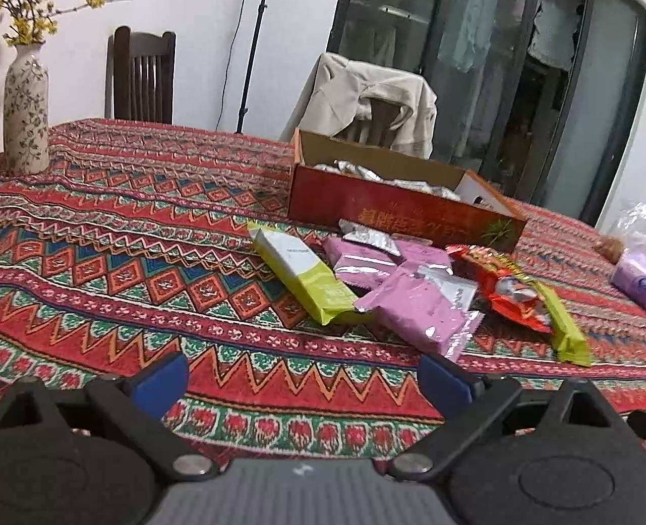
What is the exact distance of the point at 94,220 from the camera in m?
0.338

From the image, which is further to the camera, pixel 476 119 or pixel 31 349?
pixel 476 119

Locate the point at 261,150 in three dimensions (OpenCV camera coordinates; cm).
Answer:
(-11.4, -20.9, 67.7)

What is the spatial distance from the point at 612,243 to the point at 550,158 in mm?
1867

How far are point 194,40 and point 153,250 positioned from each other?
126.6 cm

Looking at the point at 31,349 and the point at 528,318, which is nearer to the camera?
the point at 31,349

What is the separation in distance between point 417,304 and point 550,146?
248.5 centimetres

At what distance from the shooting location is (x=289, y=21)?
1612 mm

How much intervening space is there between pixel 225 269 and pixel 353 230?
145 millimetres

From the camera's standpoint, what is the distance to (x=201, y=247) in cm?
34.6

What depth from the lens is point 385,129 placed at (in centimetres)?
137.5

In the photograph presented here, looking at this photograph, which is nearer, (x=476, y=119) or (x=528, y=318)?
(x=528, y=318)

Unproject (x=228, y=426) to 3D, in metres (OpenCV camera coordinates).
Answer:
(-0.052, 0.093, 0.194)

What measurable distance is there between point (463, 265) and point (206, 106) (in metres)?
1.523

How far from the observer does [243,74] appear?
5.492 ft

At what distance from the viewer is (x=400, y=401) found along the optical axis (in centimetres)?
23.9

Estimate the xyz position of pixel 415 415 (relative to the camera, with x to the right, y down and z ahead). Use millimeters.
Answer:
(62, 101, 231)

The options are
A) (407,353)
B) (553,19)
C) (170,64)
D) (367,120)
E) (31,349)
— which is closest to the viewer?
(31,349)

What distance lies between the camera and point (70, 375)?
0.609ft

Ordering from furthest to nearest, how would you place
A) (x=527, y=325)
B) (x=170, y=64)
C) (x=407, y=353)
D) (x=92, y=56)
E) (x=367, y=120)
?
(x=367, y=120)
(x=170, y=64)
(x=92, y=56)
(x=527, y=325)
(x=407, y=353)

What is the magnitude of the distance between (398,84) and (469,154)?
50.02 inches

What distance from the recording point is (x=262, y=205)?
46.3cm

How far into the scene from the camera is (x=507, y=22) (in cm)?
197.5
